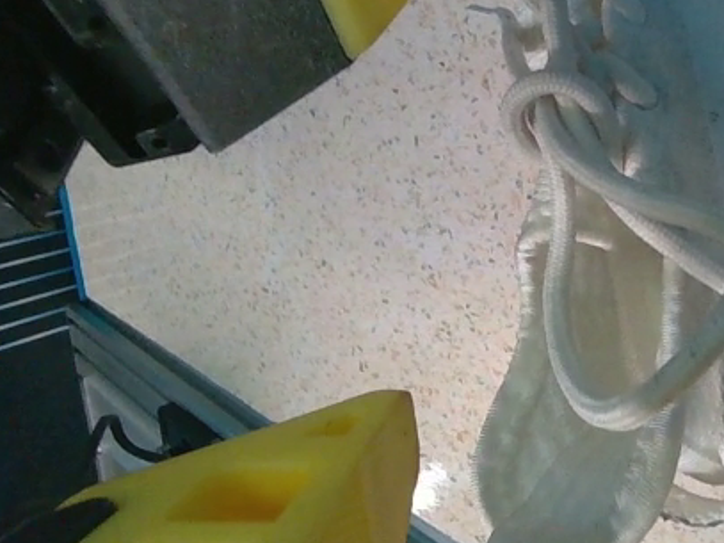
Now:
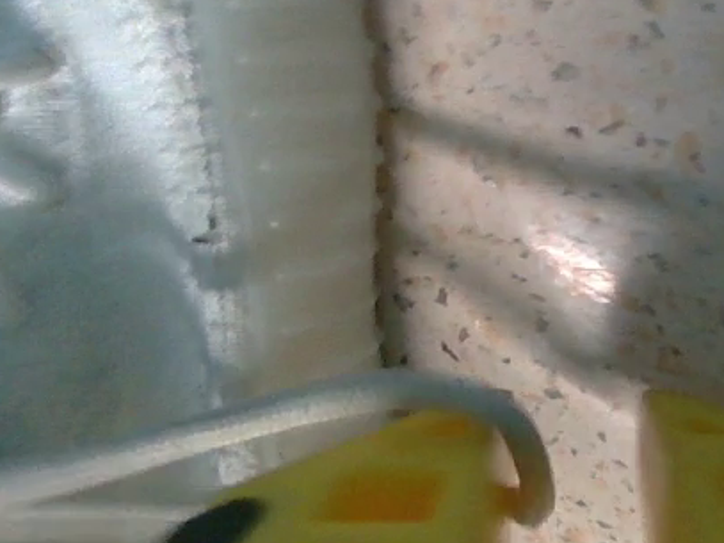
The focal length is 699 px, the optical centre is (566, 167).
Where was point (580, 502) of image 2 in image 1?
out of view
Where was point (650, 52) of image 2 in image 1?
out of view
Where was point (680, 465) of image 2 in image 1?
on the gripper
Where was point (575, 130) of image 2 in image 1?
out of view
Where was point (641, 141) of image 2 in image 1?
out of view
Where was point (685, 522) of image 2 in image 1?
on the gripper
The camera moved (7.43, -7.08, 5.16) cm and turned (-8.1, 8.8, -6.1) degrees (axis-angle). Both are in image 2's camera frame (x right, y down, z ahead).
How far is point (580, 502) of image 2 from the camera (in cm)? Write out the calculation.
In image 1: out of view, so can't triangulate
Depth by eye ≈ 11.2 cm
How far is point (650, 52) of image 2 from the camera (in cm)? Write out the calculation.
In image 1: out of view, so can't triangulate
Depth by eye ≈ 8.6 cm
